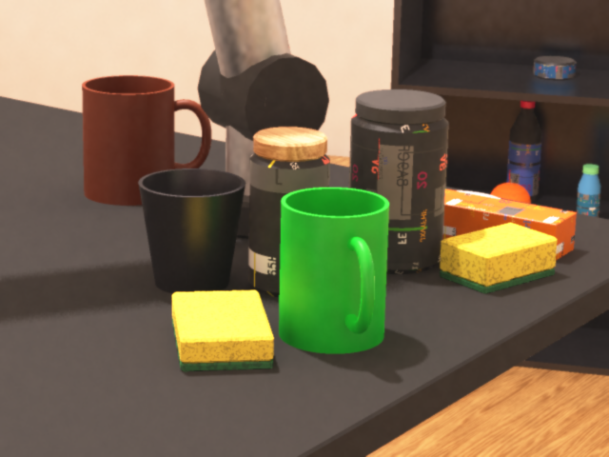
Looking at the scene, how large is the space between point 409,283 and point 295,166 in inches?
6.19

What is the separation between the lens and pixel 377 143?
1.355 m

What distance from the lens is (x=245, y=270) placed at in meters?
1.389

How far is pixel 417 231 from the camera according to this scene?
1.375m

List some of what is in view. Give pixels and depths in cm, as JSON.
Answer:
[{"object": "jar", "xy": [403, 169], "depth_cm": 135.6}, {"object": "mug", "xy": [333, 269], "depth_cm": 118.9}]

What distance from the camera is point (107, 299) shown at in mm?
1312

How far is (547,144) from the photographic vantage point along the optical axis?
11.283ft

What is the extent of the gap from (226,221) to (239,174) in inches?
7.05

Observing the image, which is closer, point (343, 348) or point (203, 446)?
point (203, 446)

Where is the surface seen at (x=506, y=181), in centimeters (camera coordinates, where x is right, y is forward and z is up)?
(43.6, 348.2, 10.2)

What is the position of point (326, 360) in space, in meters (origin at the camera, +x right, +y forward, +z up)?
(0.017, 1.196, -0.098)

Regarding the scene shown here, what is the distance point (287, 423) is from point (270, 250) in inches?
9.94

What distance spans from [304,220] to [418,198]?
206 mm

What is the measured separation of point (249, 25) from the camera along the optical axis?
142.9 centimetres

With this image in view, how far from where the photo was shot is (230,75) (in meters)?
1.457

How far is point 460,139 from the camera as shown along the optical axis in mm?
3479

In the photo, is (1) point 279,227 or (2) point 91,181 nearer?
(1) point 279,227

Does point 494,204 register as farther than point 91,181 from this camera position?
No
